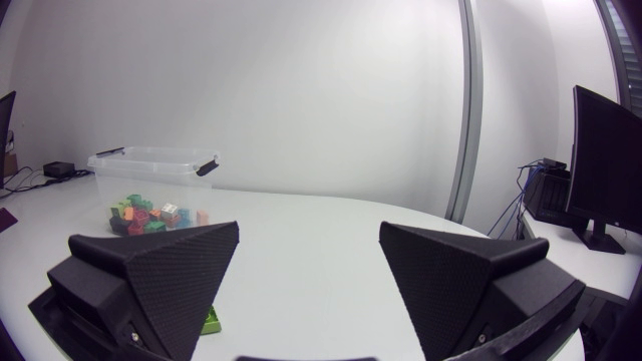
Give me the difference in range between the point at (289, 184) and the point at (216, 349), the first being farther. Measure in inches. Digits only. 24.6
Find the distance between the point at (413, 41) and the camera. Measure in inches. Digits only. 28.9
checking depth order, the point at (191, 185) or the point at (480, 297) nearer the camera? point at (480, 297)
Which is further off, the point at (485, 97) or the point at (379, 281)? point at (485, 97)
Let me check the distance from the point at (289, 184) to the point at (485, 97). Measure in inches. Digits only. 37.6
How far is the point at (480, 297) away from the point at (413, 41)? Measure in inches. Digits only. 37.3
